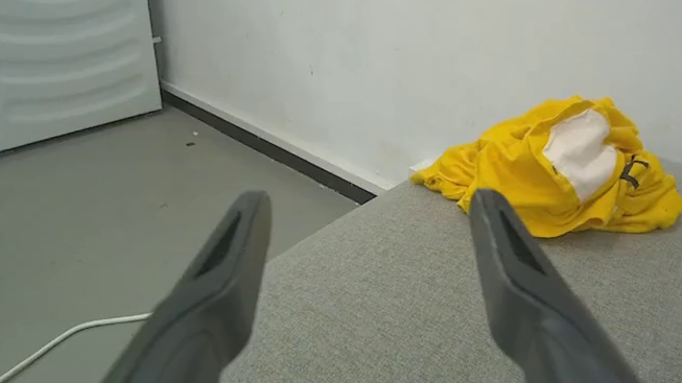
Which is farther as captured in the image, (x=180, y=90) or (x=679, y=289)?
(x=180, y=90)

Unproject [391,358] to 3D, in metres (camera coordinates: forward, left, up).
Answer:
(0.316, -0.030, -0.098)

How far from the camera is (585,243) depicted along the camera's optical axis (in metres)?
0.374

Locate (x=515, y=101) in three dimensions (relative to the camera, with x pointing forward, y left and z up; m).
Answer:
(0.791, -0.276, 0.141)

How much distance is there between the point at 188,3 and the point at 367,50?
2.192ft

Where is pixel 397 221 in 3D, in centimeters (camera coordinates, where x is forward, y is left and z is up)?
(43.8, -4.8, -2.5)

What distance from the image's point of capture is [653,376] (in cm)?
27.6

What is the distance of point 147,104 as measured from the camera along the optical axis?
5.085 feet

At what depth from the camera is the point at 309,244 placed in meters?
0.442

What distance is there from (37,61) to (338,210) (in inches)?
32.99

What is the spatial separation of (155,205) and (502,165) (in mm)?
936

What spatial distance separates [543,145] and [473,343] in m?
0.144

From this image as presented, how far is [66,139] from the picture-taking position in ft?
4.787

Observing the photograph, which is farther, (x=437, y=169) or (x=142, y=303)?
(x=142, y=303)

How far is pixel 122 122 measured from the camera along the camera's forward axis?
1547 millimetres

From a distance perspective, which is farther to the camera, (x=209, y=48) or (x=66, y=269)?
(x=209, y=48)

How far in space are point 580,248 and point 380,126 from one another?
698 millimetres

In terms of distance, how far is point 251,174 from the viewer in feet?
4.199

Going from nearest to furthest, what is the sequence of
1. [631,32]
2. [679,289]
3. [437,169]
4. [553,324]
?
1. [553,324]
2. [679,289]
3. [437,169]
4. [631,32]

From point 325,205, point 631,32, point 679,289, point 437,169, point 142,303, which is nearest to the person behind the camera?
point 679,289

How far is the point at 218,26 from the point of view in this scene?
1333 millimetres

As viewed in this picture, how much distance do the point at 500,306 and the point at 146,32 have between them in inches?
61.26

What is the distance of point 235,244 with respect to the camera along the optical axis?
89 millimetres
